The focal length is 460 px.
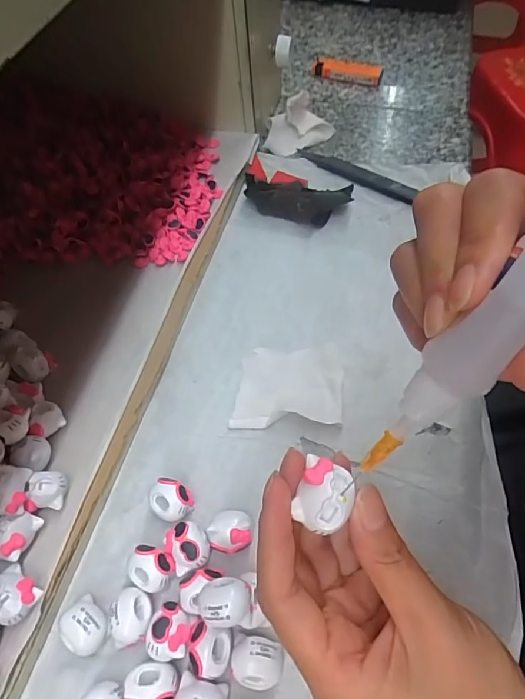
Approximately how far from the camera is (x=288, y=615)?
0.153 metres

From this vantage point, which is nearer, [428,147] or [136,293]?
[136,293]

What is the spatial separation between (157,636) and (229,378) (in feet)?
0.517

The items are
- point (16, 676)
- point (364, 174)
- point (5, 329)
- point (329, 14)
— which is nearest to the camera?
point (16, 676)

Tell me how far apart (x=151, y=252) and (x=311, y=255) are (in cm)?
13.0

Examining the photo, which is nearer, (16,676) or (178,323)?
(16,676)

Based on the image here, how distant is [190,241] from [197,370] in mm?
110

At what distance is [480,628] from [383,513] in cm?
4.8

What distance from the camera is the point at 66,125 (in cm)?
41.6

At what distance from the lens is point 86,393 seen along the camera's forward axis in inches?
12.17

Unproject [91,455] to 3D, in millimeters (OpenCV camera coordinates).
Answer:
(-106, 65, 284)

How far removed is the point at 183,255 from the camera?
0.363m

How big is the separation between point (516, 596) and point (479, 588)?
0.019 metres

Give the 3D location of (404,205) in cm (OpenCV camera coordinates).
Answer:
(12.6, -12.8, 40.5)

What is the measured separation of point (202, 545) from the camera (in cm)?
25.1

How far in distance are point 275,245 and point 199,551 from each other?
0.249 metres

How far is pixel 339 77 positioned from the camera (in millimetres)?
528

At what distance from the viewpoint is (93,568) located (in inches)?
10.33

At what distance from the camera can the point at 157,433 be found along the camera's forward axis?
0.303 meters

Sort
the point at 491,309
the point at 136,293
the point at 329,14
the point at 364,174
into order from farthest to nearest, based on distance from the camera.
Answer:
1. the point at 329,14
2. the point at 364,174
3. the point at 136,293
4. the point at 491,309

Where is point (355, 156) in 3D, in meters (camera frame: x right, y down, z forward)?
(0.091, -0.189, 0.449)

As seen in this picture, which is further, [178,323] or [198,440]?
[178,323]

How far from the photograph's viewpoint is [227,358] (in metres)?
0.331
